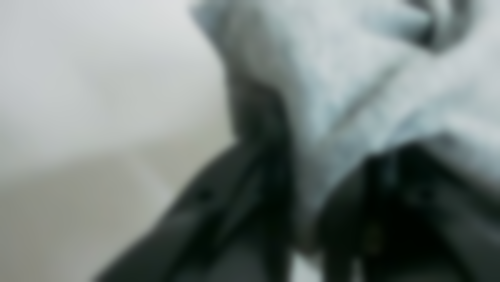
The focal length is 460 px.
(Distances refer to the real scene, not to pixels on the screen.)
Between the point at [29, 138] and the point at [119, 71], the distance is 6.7 centimeters.
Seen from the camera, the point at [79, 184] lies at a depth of 28.2 centimeters.
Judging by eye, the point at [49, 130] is 29.9 centimeters from the camera.
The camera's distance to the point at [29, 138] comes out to 30.1 centimeters.
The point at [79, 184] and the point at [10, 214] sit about 4.4 centimeters from each other.
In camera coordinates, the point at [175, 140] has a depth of 27.4 centimeters.
